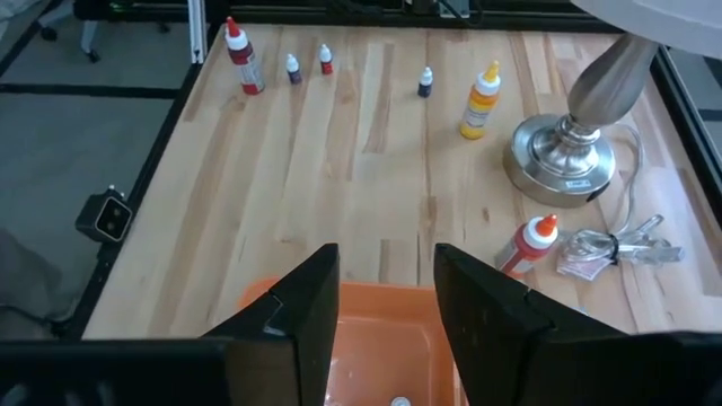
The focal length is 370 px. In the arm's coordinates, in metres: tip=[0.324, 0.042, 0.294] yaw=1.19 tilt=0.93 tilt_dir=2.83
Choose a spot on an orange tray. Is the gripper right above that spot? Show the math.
Orange tray: pixel (392, 360)
Spot straight below the gripper: (395, 382)
Error right in the picture ≈ -0.003 m
Error up in the picture ≈ 0.020 m
Picture right, in the arm's axes = (cos(yaw), sin(yaw)) = (cos(1.19), sin(1.19)) = (0.372, 0.928)
Picture up, in the arm's axes = (-sin(yaw), cos(yaw)) = (-0.928, 0.372)
Move = error right × picture right + error up × picture up = -0.003 × (0.372, 0.928) + 0.020 × (-0.928, 0.372) = (-0.020, 0.005) m
Goal = tip + move = (0.324, 0.042) + (-0.020, 0.005) = (0.304, 0.047) m
Distance to move = √((-0.020)² + 0.005²) = 0.021 m
Lined up (within 0.02 m)? 0.021 ≥ 0.02, so no
